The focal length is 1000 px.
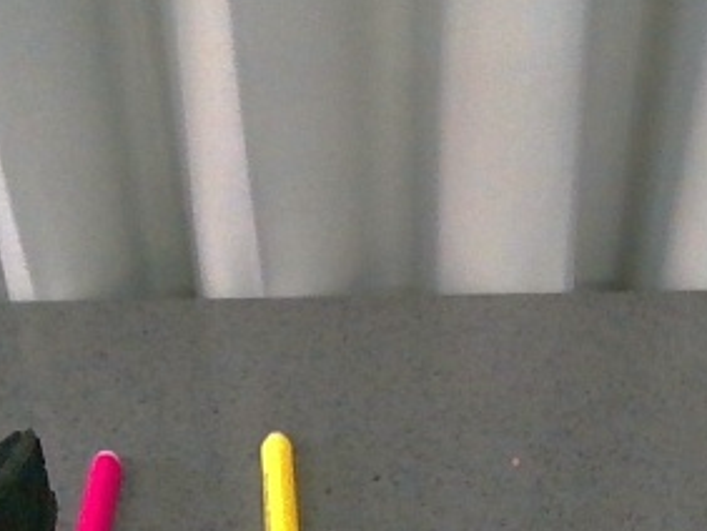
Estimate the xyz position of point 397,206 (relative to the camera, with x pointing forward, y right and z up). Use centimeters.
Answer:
(68.0, 3.0, 4.0)

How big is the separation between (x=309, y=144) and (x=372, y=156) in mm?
49

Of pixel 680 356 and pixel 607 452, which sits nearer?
pixel 607 452

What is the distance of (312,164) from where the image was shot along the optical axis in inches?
24.97

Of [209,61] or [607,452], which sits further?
[209,61]

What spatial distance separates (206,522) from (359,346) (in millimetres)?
166

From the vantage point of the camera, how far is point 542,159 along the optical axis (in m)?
0.623

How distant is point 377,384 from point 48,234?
240mm

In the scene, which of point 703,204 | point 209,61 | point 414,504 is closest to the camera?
point 414,504

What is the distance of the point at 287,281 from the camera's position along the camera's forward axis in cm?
67.3

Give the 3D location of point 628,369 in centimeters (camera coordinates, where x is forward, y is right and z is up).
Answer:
(58.9, 16.2, -6.1)

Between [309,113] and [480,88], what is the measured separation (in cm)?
10.5

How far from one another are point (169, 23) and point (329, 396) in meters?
0.239

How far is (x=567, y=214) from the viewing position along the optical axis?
0.648 m

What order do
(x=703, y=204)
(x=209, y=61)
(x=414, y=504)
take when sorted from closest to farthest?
(x=414, y=504) → (x=209, y=61) → (x=703, y=204)

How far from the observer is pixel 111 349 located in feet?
2.034

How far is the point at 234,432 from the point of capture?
54.7 centimetres

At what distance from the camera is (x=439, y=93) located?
620 mm

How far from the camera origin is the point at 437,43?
606 millimetres

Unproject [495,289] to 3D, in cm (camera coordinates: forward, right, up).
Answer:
(68.1, 9.7, -1.6)

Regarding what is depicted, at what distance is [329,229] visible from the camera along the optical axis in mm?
666

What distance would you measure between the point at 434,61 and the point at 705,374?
247mm

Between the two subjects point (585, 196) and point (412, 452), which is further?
point (585, 196)
